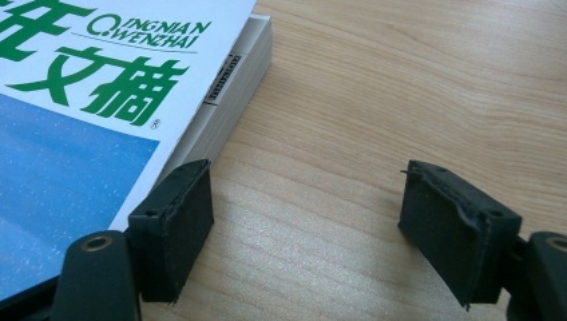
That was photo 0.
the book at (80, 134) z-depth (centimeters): 9.9
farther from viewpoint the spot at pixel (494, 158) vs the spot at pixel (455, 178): spot at pixel (494, 158)
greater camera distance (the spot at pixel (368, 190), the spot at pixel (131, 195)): spot at pixel (368, 190)
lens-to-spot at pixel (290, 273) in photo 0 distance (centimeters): 9.6
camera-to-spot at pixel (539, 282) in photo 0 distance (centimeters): 5.1
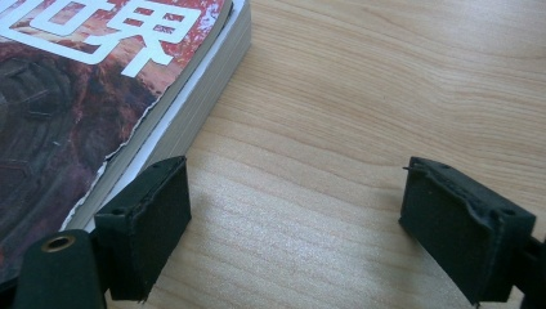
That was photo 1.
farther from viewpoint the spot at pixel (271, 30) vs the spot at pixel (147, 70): spot at pixel (271, 30)
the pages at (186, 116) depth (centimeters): 10.5
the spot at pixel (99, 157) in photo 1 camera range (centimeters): 8.3
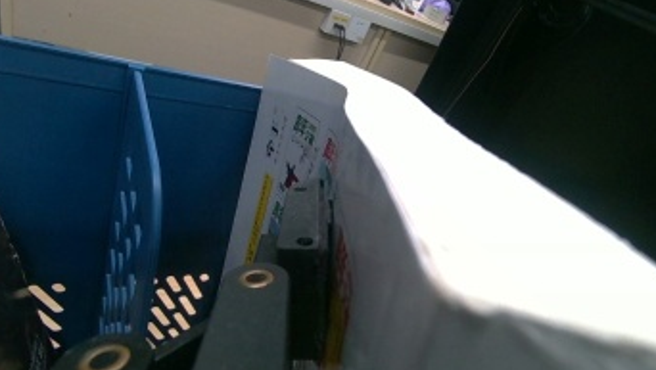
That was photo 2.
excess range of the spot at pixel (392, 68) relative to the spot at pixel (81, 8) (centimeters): 58.0
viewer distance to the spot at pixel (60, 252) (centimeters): 20.9
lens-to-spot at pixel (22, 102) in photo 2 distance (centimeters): 15.7
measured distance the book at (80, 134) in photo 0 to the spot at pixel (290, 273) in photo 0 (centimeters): 8.5
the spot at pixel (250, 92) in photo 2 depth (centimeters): 20.0
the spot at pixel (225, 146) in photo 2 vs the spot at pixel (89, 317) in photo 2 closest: spot at pixel (225, 146) in photo 2
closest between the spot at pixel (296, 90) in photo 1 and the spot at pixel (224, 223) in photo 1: spot at pixel (224, 223) in photo 1
